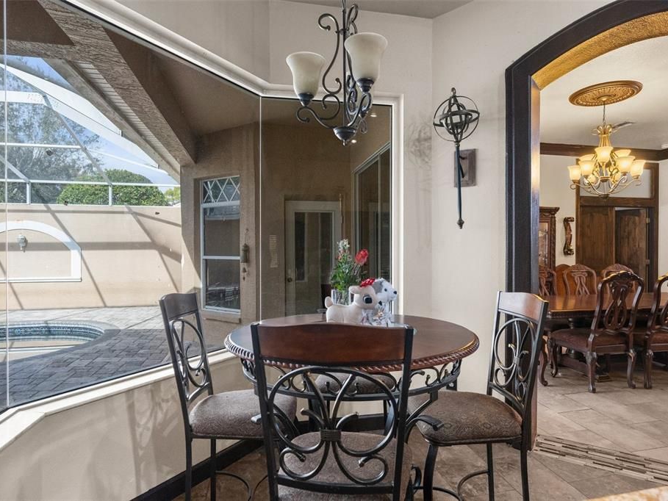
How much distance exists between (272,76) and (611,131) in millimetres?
4454

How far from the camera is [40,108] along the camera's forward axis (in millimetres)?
1733

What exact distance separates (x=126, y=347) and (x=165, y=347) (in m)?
0.21

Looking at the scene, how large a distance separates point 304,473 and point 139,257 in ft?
4.77

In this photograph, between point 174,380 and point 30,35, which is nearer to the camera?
point 30,35

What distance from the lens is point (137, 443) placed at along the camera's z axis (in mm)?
1926

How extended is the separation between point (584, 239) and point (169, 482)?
669 centimetres

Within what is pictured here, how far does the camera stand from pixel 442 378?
1589mm

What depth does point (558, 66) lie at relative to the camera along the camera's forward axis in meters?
2.39

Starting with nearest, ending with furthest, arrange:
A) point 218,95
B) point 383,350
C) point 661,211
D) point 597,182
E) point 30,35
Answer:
point 383,350 < point 30,35 < point 218,95 < point 597,182 < point 661,211

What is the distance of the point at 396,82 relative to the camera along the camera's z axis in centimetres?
280

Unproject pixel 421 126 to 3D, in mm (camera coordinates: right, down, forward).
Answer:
(615, -868, 2831)

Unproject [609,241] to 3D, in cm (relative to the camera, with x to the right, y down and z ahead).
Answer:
(450, -15, 647)

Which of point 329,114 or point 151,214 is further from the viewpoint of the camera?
point 329,114

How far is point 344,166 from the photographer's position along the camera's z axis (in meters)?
2.94

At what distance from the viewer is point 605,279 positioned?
3303 mm

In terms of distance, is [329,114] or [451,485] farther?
[329,114]

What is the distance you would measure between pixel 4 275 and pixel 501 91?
2.73 metres

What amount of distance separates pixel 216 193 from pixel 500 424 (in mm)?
2025

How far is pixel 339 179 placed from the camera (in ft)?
9.64

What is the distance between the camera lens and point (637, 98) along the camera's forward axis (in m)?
4.32

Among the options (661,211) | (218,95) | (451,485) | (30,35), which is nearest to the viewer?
(30,35)

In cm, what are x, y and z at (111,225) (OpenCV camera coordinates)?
(-109, -12, 204)
